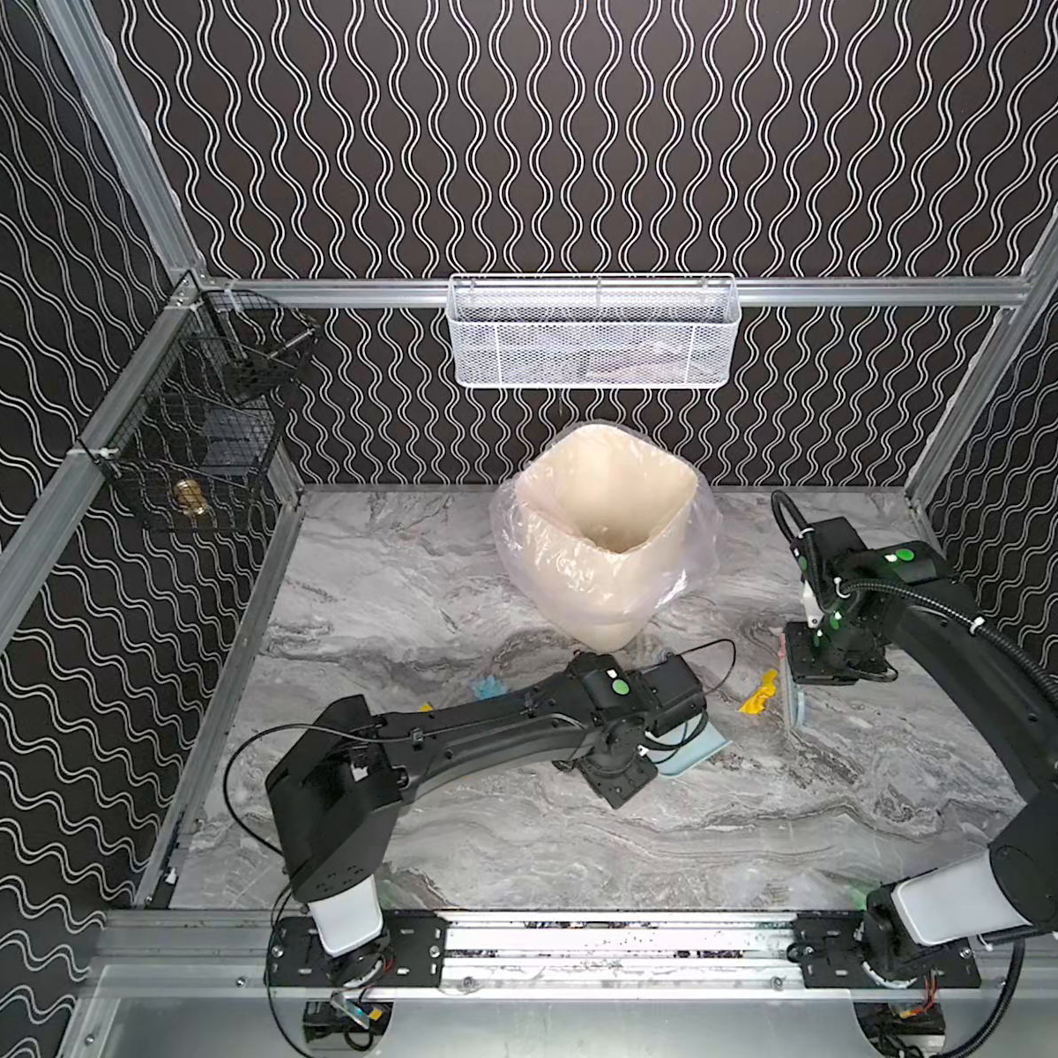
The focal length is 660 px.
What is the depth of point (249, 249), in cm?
91.8
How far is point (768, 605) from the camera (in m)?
1.07
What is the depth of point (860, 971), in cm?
74.3
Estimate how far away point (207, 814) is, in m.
0.87
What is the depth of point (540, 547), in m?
0.83
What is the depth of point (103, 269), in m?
0.78
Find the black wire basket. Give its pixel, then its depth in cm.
(195, 433), 94.1 cm
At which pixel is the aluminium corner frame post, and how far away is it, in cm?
(101, 73), 73.3 cm
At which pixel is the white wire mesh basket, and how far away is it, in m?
(577, 332), 1.044 m
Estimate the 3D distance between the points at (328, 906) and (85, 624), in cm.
44.4
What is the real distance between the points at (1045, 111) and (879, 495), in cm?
60.6
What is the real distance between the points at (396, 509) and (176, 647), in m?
0.43
